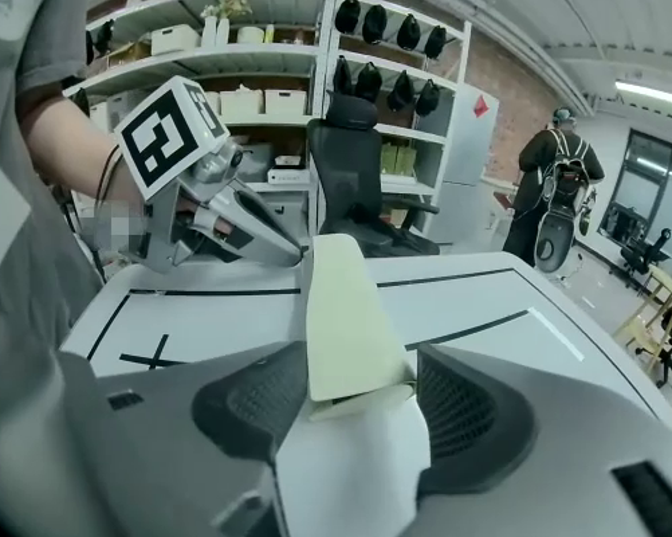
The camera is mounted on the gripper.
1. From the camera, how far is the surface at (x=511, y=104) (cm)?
153.2 centimeters
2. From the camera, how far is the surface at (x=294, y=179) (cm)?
121.3 centimeters
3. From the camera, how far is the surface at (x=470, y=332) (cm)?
16.0 centimeters
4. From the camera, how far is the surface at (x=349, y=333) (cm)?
11.4 centimeters
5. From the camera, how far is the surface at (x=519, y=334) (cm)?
14.9 centimeters
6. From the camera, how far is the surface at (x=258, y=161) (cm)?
119.0 centimeters
